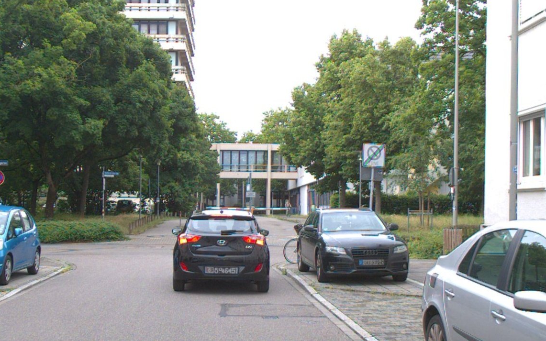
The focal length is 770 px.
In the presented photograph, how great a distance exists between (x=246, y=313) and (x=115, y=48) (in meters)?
29.8

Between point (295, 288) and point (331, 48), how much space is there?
47.4m

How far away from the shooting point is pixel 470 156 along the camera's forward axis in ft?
174

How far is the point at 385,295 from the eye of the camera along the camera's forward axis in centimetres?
1367

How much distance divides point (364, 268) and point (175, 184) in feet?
169

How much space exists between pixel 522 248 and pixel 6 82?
1241 inches

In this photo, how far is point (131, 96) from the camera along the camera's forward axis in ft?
124

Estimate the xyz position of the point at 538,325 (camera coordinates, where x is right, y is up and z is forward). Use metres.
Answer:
(1.65, -0.93, 4.90)

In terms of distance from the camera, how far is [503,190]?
17229 millimetres

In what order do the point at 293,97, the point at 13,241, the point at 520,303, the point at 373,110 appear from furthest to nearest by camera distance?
the point at 293,97
the point at 373,110
the point at 13,241
the point at 520,303

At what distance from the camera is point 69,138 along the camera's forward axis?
35.9m

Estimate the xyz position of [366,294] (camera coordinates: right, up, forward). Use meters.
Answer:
(1.66, -2.10, 13.74)

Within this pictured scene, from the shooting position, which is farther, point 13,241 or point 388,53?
point 388,53

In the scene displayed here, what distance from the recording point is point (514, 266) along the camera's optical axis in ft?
18.2

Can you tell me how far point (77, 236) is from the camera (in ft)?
108

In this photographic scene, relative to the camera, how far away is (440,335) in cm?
674

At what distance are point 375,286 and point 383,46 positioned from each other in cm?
3996

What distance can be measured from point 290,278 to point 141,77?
76.6ft

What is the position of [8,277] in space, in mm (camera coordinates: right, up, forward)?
(-5296, -2038, 15101)

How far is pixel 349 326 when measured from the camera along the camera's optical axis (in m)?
10.2

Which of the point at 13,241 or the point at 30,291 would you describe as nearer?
the point at 30,291

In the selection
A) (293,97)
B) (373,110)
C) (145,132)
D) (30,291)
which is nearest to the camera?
(30,291)

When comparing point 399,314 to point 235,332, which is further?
point 399,314
